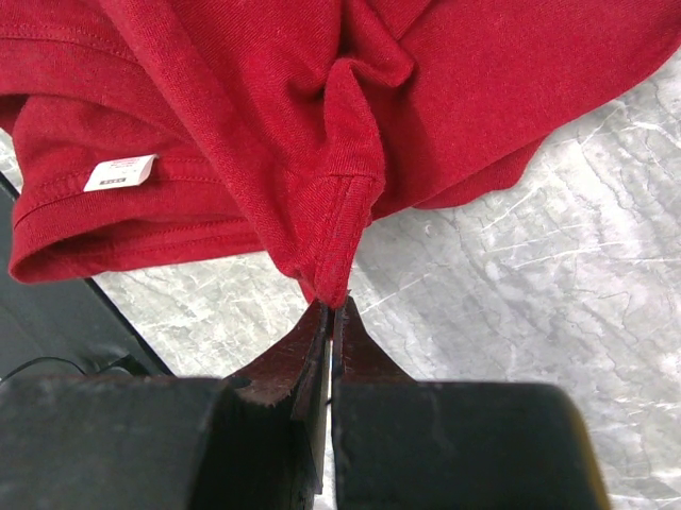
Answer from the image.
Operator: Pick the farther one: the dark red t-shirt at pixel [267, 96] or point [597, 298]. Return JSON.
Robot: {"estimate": "point [597, 298]"}
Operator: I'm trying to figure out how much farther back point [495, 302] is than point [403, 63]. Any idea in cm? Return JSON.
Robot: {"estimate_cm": 4.8}
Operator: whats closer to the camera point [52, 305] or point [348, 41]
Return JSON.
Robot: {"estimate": "point [348, 41]"}
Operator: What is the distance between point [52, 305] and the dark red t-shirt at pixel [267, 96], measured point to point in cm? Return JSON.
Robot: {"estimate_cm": 19.9}
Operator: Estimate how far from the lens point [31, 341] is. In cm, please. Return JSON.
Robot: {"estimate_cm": 26.2}
